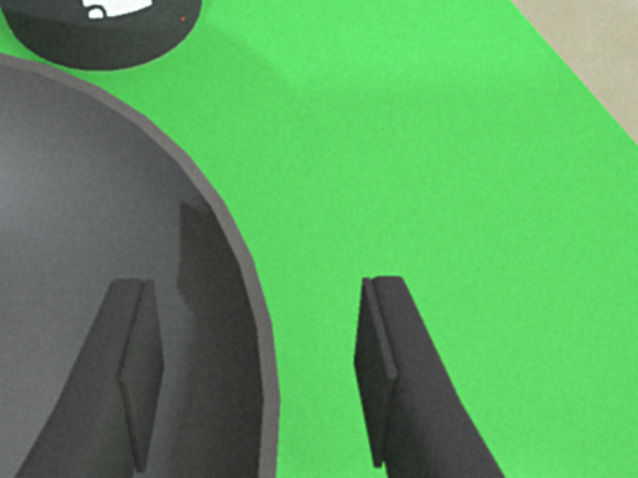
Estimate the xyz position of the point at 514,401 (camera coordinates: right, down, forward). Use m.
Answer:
(0.050, 0.042, 0.158)

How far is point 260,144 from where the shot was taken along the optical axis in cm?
17.8

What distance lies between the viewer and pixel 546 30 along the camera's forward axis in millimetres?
575

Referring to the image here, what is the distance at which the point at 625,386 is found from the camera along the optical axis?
6.50 inches

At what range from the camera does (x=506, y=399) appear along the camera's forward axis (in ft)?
0.519

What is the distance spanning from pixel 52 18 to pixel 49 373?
3.81 inches

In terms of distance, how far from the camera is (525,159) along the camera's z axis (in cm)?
19.2

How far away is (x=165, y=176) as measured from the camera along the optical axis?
127 mm

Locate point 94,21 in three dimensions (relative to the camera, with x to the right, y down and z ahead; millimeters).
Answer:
(-64, -62, 156)

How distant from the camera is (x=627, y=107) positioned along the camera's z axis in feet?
1.755

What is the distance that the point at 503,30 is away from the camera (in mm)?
215

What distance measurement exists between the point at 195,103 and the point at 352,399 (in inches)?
4.00

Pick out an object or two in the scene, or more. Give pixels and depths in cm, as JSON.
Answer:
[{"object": "bowl", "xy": [0, 296], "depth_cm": 14.2}]
